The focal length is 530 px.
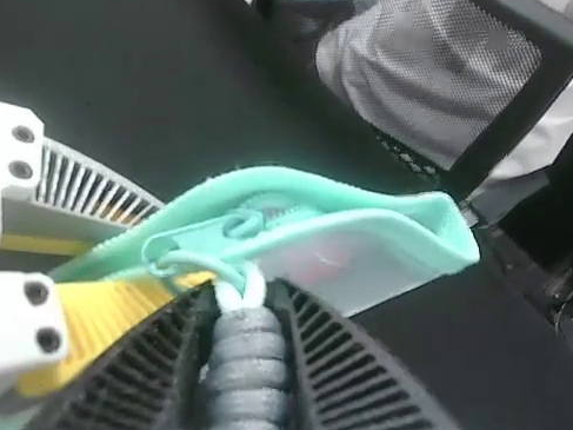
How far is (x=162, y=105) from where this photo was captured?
0.45 meters

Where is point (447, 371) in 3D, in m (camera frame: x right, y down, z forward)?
(0.118, 0.114, 0.396)

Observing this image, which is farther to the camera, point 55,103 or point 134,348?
point 55,103

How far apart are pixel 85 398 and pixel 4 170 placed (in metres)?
0.06

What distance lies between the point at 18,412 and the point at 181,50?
1.390 feet

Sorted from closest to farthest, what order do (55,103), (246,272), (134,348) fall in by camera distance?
(134,348) < (246,272) < (55,103)

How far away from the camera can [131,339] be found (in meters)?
0.10

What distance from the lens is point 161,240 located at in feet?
0.47

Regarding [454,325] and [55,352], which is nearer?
[55,352]

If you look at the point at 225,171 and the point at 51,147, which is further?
the point at 225,171

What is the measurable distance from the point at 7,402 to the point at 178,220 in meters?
0.06

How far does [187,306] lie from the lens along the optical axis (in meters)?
0.12

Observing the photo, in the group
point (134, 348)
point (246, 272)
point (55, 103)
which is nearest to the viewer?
point (134, 348)

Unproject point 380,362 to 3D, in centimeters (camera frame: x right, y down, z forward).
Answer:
(1.7, 2.6, 9.6)

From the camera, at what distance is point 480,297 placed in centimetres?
45.4

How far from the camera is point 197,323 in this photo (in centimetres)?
11.2

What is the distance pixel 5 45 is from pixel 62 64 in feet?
0.14

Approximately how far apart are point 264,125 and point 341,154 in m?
0.08

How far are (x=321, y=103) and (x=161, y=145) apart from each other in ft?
0.60

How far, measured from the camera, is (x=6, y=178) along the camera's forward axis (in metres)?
0.12

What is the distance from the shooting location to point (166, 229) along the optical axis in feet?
0.47

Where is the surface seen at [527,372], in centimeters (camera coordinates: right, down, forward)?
(18.8, 12.3, 42.5)

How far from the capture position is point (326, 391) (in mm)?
90
